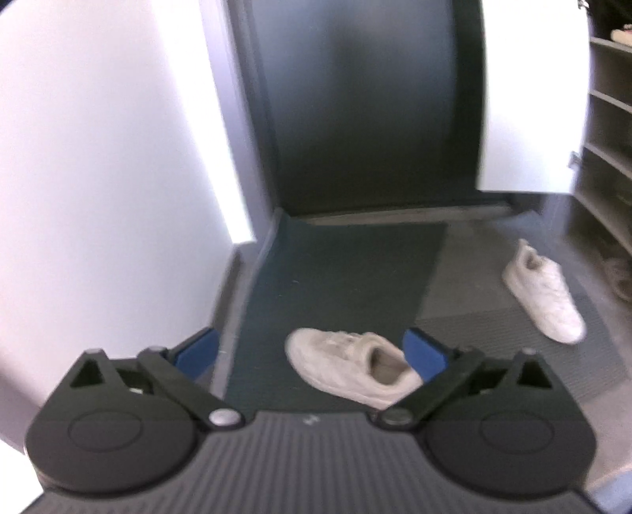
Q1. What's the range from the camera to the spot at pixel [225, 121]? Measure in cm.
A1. 61.5

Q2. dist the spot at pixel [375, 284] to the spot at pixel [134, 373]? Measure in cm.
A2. 69.1

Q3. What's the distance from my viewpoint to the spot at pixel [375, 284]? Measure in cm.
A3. 73.6

